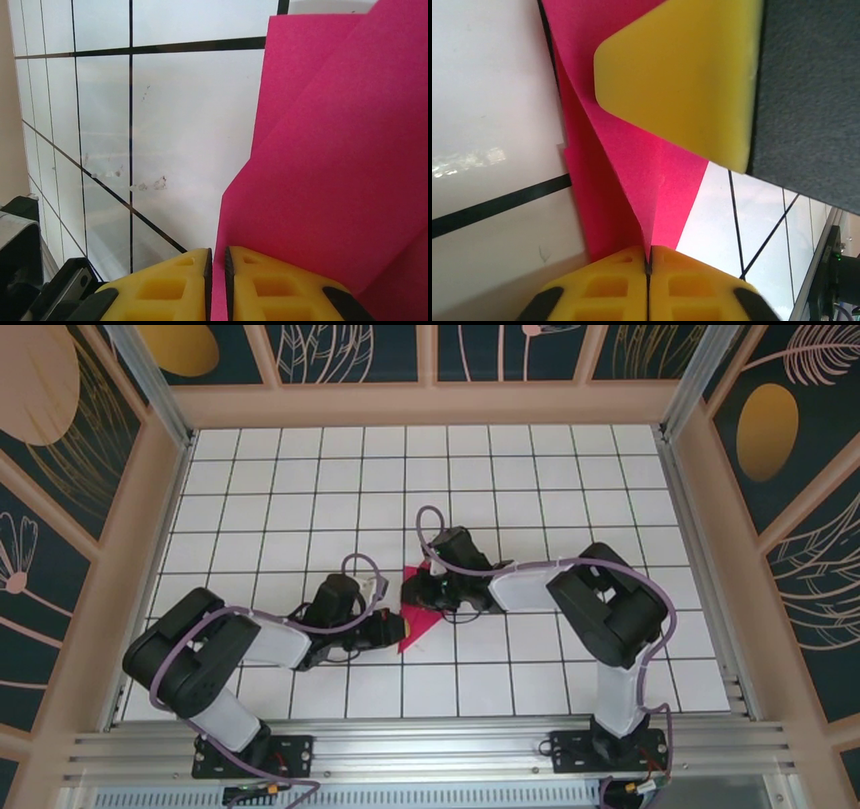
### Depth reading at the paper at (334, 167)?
That's 6.5 centimeters.

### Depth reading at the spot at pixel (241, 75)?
That's 9.6 centimeters.

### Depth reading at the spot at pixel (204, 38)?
That's 10.7 centimeters.

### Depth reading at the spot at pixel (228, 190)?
That's 9.1 centimeters.

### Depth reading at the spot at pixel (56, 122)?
That's 29.0 centimeters.

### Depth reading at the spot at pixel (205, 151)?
That's 11.6 centimeters.

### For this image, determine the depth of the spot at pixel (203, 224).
The camera is 12.4 centimeters from the spot at pixel (203, 224).

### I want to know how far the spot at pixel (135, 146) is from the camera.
Estimated at 16.3 centimeters.

